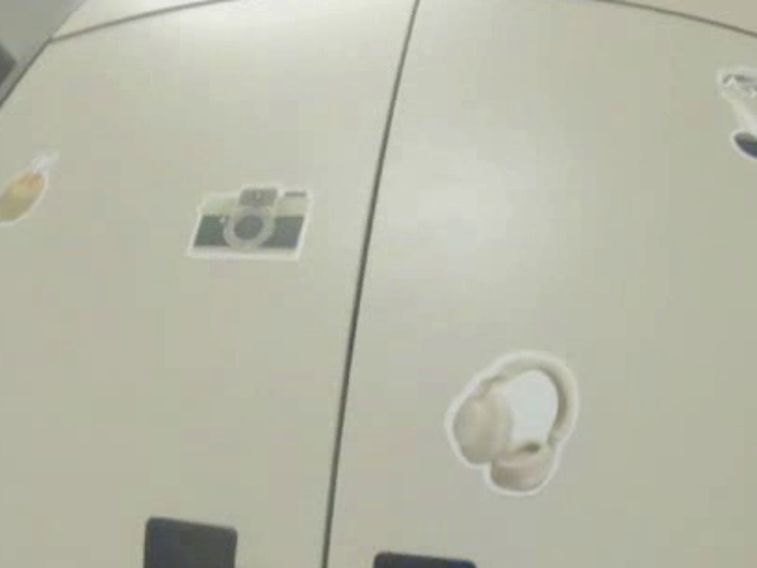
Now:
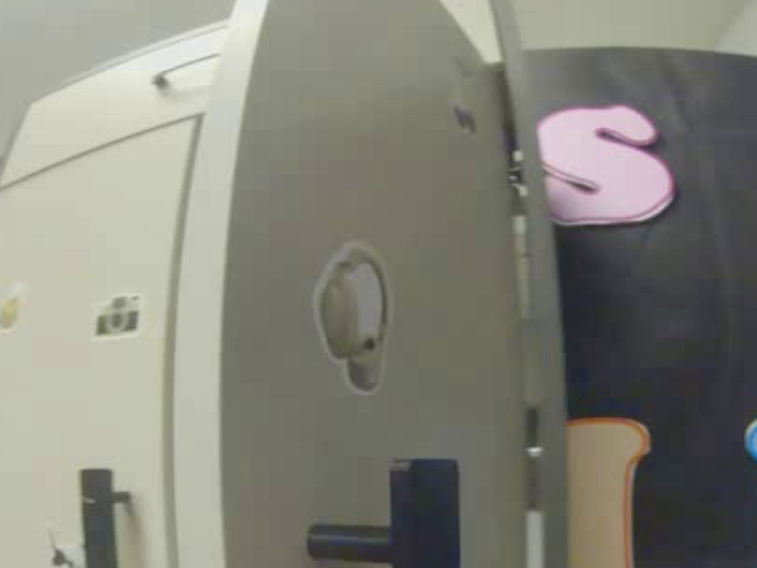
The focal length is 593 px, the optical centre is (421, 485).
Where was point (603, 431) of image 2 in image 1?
hidden
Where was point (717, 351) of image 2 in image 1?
out of view
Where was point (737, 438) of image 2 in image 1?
out of view
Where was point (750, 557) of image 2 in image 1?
out of view
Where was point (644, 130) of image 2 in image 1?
out of view
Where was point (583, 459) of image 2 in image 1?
hidden
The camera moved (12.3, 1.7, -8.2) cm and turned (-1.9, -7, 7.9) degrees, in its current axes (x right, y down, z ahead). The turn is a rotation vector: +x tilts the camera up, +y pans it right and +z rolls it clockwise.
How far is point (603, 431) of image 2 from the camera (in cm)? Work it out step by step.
Match in image 1: hidden, so can't triangulate
Depth ≈ 71.4 cm
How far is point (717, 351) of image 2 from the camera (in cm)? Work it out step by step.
Match in image 1: out of view, so can't triangulate
Depth ≈ 66.3 cm
